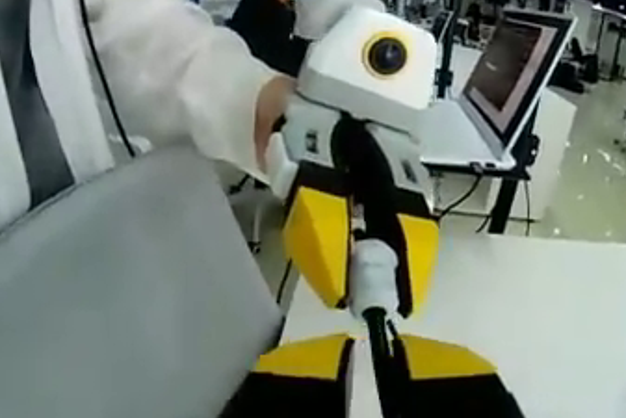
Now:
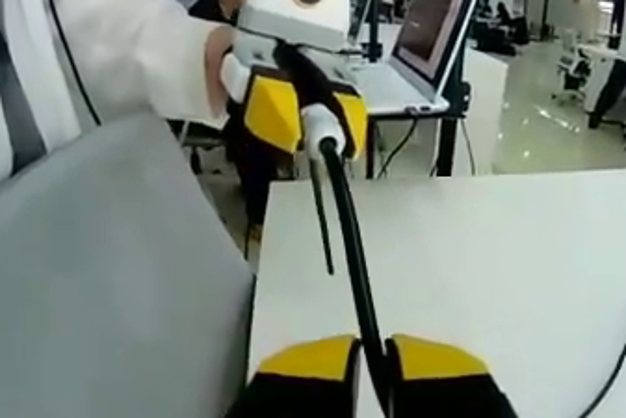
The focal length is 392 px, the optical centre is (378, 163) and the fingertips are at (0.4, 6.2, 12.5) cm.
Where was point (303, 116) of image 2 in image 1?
[352, 256]
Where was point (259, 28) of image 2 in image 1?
[319, 97]
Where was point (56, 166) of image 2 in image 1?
[82, 203]
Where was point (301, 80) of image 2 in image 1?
[360, 183]
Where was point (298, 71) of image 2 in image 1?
[358, 166]
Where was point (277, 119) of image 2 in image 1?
[317, 259]
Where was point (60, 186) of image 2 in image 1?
[85, 225]
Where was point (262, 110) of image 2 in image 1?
[301, 237]
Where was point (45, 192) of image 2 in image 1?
[71, 226]
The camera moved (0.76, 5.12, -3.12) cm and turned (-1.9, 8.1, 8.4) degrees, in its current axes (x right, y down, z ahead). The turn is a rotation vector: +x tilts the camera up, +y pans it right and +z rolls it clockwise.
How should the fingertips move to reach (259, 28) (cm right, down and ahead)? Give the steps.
In image 1: (319, 97)
Lens distortion: too large to triangulate
Estimated depth ~ 24.8 cm
Right of the camera ~ -8.2 cm
Down from the camera ~ -9.2 cm
Offset = (right, down, depth) - fingertips = (-8.2, -9.2, 24.8) - (0.4, 6.2, 12.5) = (-8.6, -15.4, 12.3) cm
Between the fingers? no
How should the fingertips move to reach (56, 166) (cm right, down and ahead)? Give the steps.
In image 1: (82, 203)
Lens distortion: too large to triangulate
Estimated depth ~ 21.7 cm
Right of the camera ~ -23.8 cm
Down from the camera ~ 0.2 cm
Offset = (right, down, depth) - fingertips = (-23.8, 0.2, 21.7) - (0.4, 6.2, 12.5) = (-24.2, -6.0, 9.2) cm
Between the fingers? no
